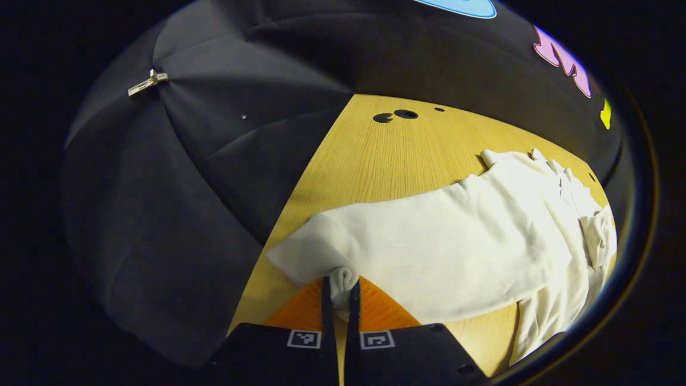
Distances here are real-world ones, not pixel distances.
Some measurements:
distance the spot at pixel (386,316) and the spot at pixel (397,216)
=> around 0.116 metres
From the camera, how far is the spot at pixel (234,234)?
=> around 0.442 metres
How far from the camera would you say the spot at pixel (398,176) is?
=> around 0.233 metres
